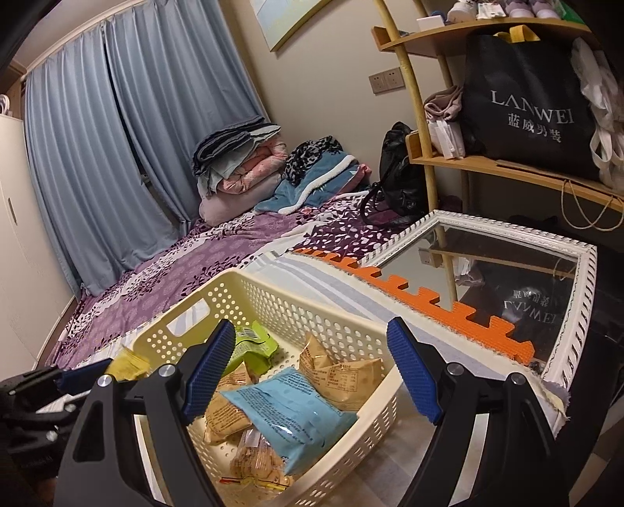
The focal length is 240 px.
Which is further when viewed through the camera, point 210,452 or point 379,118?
point 379,118

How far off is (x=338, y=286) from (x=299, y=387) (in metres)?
0.22

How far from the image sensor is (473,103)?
13.72 inches

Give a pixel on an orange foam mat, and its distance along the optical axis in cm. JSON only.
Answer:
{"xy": [429, 304], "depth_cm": 28.2}

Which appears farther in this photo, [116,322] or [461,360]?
[116,322]

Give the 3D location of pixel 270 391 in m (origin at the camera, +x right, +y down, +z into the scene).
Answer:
(-0.035, 0.114, 0.179)

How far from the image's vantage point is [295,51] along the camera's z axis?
0.99 m

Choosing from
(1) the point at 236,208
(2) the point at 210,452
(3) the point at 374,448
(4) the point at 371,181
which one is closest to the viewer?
(3) the point at 374,448

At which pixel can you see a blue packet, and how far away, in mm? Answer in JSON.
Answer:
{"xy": [289, 413], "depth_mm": 146}

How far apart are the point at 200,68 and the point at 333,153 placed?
4.030ft

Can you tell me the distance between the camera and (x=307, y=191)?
111.9 centimetres

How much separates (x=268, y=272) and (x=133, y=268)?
52.25 inches

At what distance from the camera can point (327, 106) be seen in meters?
1.08

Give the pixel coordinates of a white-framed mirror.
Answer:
(507, 273)

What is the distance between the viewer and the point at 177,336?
285mm

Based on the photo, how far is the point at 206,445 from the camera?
183 millimetres

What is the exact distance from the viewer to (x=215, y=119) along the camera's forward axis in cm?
143.9

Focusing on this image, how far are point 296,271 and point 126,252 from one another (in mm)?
1463

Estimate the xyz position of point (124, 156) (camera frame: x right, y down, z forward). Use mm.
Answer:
(-1178, -635, 1073)

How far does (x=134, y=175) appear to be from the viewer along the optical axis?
113.4cm
